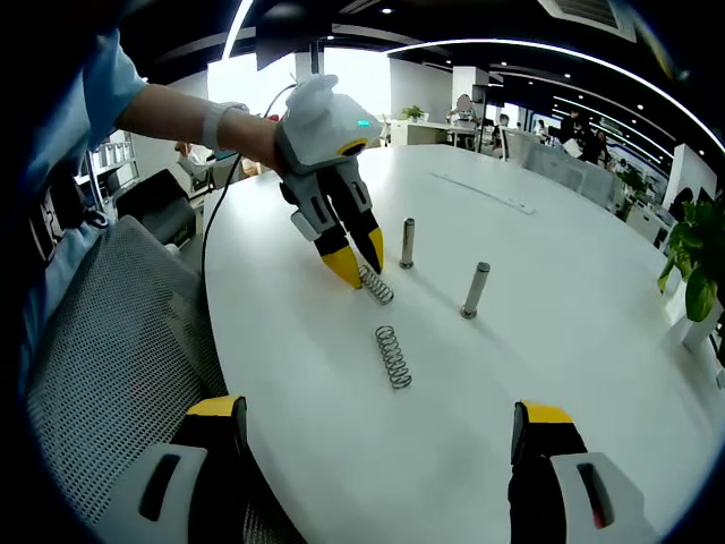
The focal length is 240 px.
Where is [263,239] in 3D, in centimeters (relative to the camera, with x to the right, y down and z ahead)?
(-16.8, -7.5, 33.9)

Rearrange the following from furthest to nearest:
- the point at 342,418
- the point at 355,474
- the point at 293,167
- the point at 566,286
the point at 566,286 → the point at 293,167 → the point at 342,418 → the point at 355,474

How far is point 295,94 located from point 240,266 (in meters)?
0.232

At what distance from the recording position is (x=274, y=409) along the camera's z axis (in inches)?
6.00

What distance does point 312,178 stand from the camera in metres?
0.199

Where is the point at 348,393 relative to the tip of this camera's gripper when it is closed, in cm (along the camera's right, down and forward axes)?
(-2.2, 1.6, 4.0)

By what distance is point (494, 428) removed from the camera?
136 millimetres

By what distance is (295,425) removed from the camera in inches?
5.68

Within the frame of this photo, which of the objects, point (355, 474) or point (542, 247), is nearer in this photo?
point (355, 474)

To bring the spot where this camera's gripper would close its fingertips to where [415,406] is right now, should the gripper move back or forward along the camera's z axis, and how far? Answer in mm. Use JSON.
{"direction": "forward", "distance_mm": 30}

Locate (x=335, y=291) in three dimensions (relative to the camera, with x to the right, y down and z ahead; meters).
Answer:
(-0.038, 0.004, 0.247)

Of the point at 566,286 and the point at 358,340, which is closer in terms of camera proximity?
the point at 358,340

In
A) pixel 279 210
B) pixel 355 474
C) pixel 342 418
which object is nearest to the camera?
pixel 355 474

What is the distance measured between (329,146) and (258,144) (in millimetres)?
77

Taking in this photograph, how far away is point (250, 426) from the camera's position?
14.0 cm

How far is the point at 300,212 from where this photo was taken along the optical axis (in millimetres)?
200

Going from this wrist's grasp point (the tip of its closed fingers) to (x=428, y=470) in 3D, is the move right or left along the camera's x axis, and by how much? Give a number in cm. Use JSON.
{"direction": "right", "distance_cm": 3.2}

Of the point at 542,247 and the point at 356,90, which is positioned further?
the point at 356,90

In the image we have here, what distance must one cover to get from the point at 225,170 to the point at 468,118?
11.508 ft

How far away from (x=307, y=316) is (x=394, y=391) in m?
0.108

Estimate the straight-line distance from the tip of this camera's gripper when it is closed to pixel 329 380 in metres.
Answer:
0.061

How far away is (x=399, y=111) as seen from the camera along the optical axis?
151.85 inches

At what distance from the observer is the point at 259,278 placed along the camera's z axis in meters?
0.268

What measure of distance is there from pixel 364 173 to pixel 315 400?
57.1cm

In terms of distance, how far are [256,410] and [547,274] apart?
1.188 ft

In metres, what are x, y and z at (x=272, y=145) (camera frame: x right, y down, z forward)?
(-0.089, -0.127, 0.173)

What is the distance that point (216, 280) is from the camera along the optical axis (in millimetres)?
269
